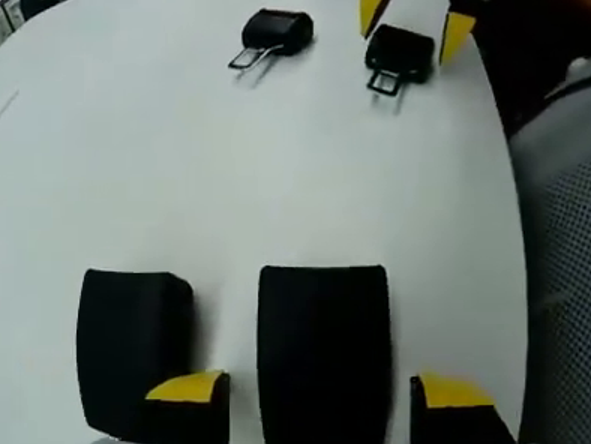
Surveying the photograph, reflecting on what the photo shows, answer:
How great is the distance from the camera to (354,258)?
151 millimetres

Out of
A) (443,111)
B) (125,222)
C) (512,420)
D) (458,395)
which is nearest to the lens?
(458,395)

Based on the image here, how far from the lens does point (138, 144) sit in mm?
198

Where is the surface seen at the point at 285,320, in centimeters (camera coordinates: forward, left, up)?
(10.5, 0.4, -3.4)

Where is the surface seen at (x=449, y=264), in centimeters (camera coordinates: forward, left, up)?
(14.5, -7.7, -2.2)

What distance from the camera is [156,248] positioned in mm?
160

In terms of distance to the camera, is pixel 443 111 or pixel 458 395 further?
pixel 443 111

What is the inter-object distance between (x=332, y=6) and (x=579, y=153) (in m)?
0.272

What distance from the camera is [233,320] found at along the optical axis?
14.0 cm

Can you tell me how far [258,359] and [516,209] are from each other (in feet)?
0.536

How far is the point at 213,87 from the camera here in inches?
8.62

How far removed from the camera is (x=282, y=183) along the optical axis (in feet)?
0.569

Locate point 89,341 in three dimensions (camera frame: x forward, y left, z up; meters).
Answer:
(0.110, 0.090, -0.051)

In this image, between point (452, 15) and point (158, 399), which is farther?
point (452, 15)

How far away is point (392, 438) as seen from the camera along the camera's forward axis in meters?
0.110

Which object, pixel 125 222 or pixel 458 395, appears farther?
pixel 125 222

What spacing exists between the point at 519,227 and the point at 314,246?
0.120 meters

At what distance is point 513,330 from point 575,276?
0.168 feet

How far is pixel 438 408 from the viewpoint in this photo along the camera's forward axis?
74 millimetres

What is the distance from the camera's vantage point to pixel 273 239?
15.8cm

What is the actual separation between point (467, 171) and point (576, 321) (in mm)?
111

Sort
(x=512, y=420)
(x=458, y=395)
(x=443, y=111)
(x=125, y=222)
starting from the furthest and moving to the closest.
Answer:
(x=443, y=111)
(x=125, y=222)
(x=512, y=420)
(x=458, y=395)

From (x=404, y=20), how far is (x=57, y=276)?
1.196ft
